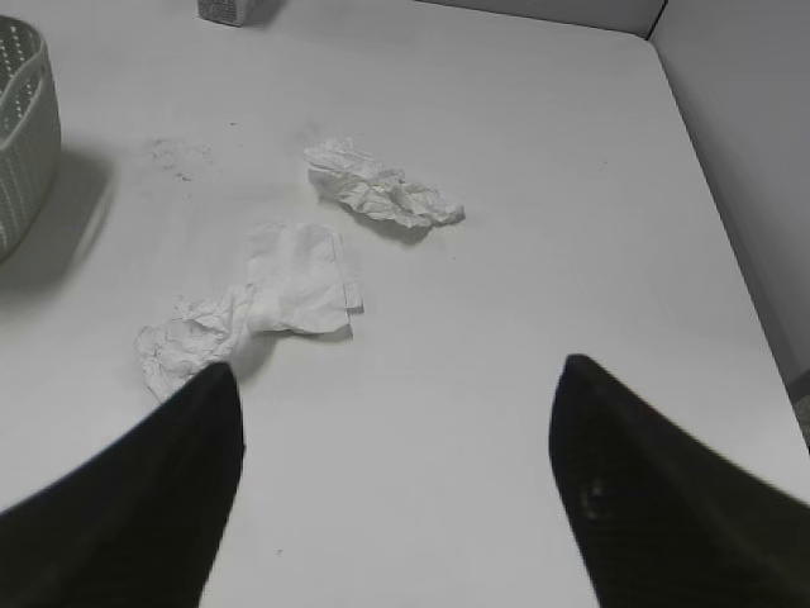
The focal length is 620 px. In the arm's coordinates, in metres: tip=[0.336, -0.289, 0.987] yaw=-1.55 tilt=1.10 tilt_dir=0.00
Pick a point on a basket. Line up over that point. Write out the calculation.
Basket: at (29, 114)
Where the gripper would land: below the image
Gap right in the image ~ -0.201 m
Gap up in the image ~ 0.242 m
Image right, in the arm's axes = (cos(yaw), sin(yaw)) = (cos(-1.55), sin(-1.55)) = (0.021, -1.000)
Image up, in the arm's axes = (-sin(yaw), cos(yaw)) = (1.000, 0.021)
Move = gap right * image right + gap up * image up = -0.201 * (0.021, -1.000) + 0.242 * (1.000, 0.021) = (0.238, 0.206) m
New position = tip + move = (0.336, -0.289) + (0.238, 0.206) = (0.574, -0.083) m
Length of the move = sqrt(0.238**2 + 0.206**2) = 0.315 m
Lined up to begin with (within 0.02 m)? 0.315 >= 0.02, so no
